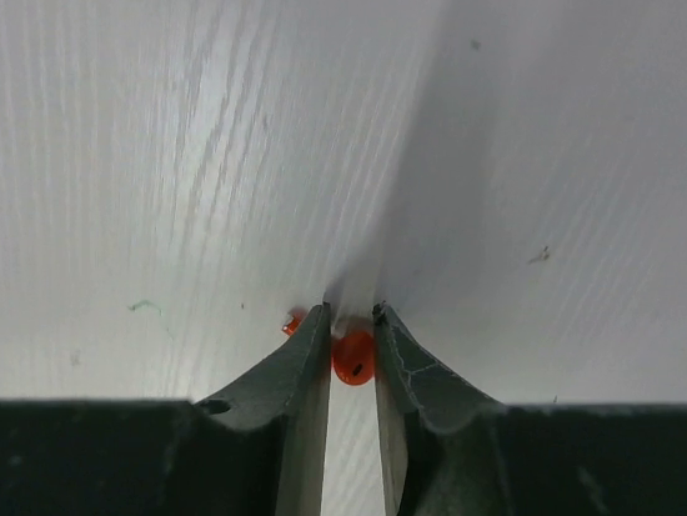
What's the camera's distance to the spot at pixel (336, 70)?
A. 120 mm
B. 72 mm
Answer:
A
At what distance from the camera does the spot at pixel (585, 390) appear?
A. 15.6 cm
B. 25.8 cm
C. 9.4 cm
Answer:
A
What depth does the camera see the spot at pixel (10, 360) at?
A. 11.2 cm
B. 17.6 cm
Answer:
B
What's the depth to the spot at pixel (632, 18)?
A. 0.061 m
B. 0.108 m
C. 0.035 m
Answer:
B
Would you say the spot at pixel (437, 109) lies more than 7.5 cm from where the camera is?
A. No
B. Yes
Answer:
B
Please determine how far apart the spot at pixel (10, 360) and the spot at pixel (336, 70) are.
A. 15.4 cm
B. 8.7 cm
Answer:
A
